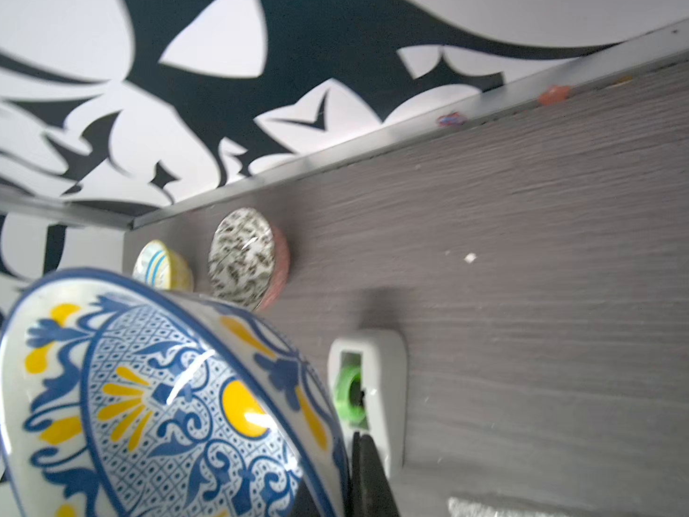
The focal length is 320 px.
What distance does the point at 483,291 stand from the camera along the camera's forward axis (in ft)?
0.850

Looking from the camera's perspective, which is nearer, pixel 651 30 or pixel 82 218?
pixel 651 30

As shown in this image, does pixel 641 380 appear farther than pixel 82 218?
No

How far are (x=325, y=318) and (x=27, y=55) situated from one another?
34.3 cm

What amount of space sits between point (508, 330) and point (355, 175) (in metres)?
0.212

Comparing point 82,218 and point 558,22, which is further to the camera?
point 82,218

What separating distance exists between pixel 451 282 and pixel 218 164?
35.9cm

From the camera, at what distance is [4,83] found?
0.312m

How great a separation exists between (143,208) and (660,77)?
2.452 ft

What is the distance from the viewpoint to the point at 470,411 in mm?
252

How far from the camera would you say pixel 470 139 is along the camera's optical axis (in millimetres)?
283

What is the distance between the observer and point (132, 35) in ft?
0.844

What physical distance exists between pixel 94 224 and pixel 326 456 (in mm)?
810

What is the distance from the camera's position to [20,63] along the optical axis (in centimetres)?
28.6

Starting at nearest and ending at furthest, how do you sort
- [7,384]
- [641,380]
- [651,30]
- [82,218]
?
[7,384]
[641,380]
[651,30]
[82,218]

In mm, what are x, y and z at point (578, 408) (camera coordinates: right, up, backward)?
(162, -97, -213)

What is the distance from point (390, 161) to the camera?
0.331 m

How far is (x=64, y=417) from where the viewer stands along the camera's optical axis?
111mm

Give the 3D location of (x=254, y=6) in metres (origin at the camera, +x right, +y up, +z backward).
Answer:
(-0.064, 0.167, -0.231)

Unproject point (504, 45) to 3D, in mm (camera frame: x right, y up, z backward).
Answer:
(126, 155, -250)

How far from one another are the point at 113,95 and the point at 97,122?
0.067 metres

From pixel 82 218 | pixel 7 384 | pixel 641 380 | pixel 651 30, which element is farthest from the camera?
pixel 82 218

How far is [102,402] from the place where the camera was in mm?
116
